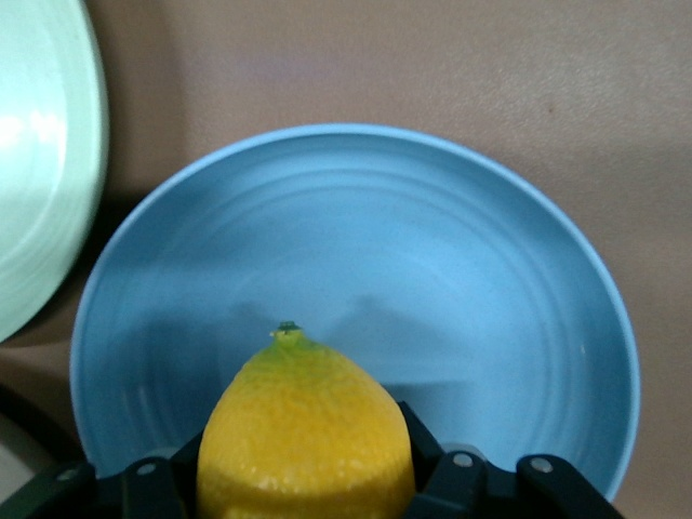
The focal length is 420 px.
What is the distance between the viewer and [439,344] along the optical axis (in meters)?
0.157

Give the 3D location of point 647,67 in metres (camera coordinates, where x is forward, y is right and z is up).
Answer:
(0.139, 0.100, 0.065)

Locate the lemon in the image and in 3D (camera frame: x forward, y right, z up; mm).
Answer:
(305, 431), at (97, -10, -40)

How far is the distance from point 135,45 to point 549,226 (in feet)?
0.507

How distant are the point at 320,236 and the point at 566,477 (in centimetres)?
10.1

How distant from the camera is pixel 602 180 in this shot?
14.8cm

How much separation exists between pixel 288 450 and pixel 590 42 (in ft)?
0.511

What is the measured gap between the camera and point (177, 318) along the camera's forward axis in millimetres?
158

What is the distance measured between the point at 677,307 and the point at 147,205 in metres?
0.195

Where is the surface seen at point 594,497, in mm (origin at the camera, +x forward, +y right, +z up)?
(94, 56, -54)

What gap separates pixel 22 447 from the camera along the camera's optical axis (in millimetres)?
181

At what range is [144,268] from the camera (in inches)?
5.81

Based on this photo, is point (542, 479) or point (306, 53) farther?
point (306, 53)

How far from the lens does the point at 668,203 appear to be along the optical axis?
0.148 metres

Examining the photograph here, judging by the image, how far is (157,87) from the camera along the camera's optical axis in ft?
0.494

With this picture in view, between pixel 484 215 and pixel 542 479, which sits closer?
pixel 542 479

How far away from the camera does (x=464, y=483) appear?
100 millimetres

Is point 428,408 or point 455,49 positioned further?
point 428,408
